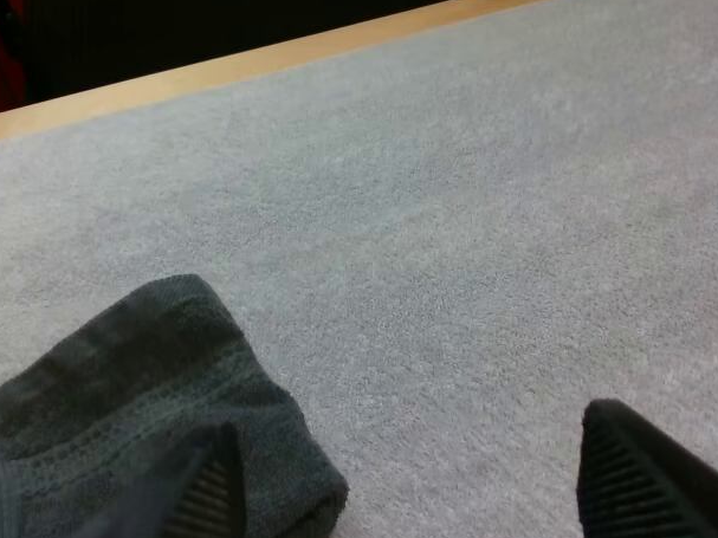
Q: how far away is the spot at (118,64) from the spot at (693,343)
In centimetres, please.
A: Roughly 105.3 centimetres in a straight line.
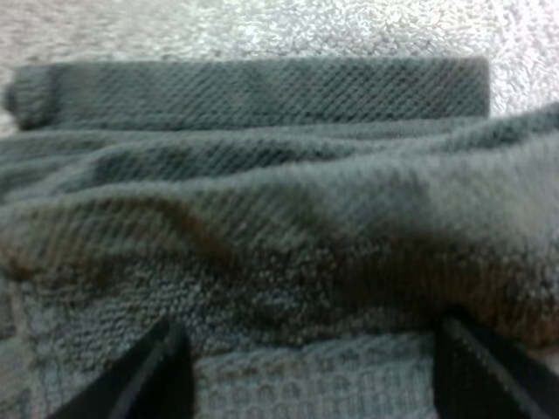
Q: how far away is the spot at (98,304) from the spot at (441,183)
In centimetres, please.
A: Roughly 6.8 centimetres in a straight line.
